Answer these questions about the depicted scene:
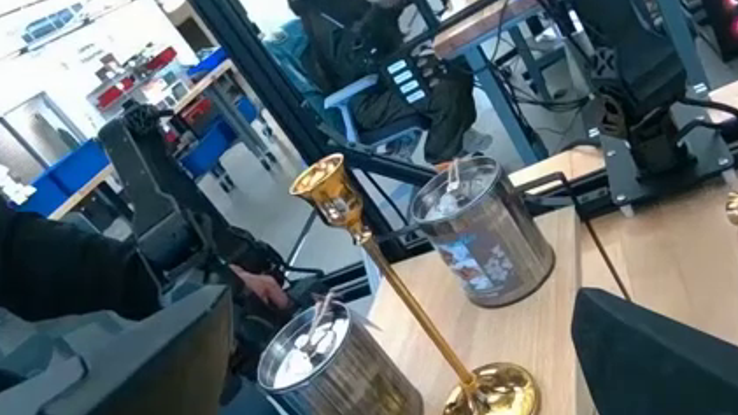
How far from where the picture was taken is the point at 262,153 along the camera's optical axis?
5171mm

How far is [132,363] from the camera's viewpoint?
72mm

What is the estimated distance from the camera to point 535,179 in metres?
0.835

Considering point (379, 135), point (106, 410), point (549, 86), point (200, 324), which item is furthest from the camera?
point (549, 86)

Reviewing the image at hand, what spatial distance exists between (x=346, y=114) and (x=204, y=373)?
2.346 meters

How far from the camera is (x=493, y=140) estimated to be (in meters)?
2.526

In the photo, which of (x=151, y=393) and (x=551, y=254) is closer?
(x=151, y=393)

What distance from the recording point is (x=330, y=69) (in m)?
2.349

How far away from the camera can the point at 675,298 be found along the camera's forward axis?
1.758 ft

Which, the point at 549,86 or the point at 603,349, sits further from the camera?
the point at 549,86

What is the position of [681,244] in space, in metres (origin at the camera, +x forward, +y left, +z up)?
(0.587, -0.319, -0.038)

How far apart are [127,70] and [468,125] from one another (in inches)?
142.67

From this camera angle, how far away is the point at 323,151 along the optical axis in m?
0.736

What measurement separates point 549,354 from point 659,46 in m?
0.380

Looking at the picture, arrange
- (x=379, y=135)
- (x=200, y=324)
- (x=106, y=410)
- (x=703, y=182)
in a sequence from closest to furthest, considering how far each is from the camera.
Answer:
(x=106, y=410)
(x=200, y=324)
(x=703, y=182)
(x=379, y=135)

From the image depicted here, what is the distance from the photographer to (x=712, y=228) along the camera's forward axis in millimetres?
578

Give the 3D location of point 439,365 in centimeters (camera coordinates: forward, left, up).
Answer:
(41.8, -5.1, -11.6)

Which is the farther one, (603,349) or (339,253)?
(339,253)

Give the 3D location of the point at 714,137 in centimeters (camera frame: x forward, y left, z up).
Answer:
(64.8, -38.9, 7.9)

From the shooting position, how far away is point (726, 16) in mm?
2342

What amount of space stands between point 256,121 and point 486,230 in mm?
5237

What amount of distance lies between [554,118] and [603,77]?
1917mm

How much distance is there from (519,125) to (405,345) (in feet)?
5.596
